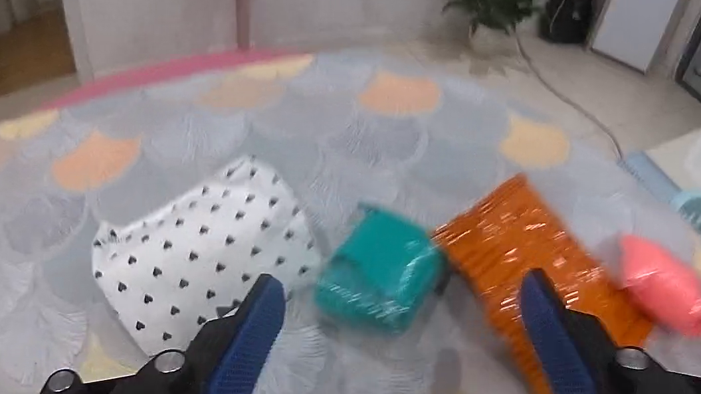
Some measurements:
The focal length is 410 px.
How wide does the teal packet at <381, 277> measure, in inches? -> 1.5 in
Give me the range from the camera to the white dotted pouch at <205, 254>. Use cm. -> 14.1 cm
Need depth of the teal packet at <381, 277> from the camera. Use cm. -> 14.6 cm
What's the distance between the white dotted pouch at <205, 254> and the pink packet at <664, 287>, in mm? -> 195 mm
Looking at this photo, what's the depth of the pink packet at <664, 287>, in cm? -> 15.3 cm
